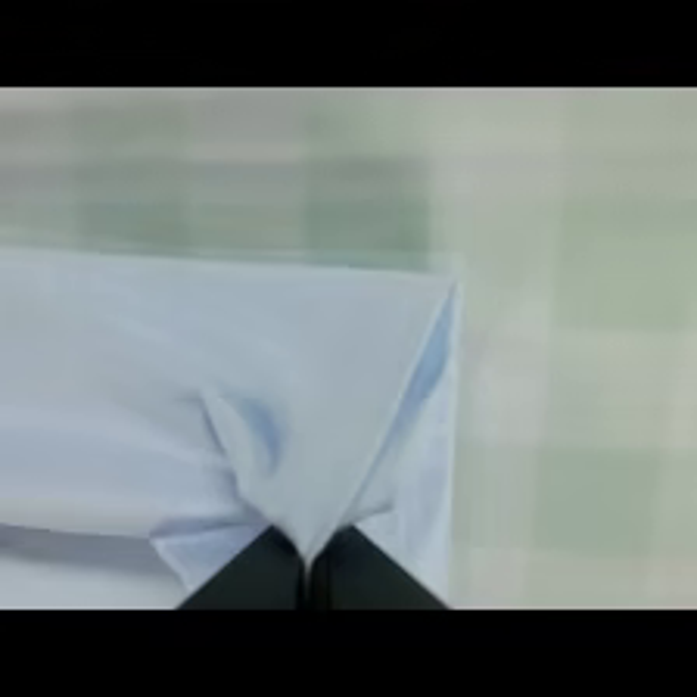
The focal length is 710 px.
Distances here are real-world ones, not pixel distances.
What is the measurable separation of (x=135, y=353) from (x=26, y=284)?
4.6 centimetres

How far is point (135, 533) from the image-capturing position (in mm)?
265

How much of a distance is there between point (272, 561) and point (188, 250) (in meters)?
0.132

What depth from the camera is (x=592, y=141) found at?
8.57 inches

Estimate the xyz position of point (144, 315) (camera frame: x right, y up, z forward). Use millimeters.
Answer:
(-55, 25, 250)

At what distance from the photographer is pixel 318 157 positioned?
23.3 centimetres

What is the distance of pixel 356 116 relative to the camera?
22.8 cm

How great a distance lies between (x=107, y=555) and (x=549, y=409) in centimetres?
16.9

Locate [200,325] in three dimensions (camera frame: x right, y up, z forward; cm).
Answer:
(-3.5, 2.2, 24.7)

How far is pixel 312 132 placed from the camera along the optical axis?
0.758ft

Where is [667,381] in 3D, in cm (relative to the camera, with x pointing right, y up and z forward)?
(11.7, 0.2, 23.0)

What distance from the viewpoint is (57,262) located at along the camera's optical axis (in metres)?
0.253

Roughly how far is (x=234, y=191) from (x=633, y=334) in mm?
138

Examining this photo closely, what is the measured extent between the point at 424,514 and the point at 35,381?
0.148 m

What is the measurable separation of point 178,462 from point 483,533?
0.111m

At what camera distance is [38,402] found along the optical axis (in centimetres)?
26.0

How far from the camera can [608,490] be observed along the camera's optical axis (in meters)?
0.240

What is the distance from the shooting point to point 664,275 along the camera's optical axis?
223 mm
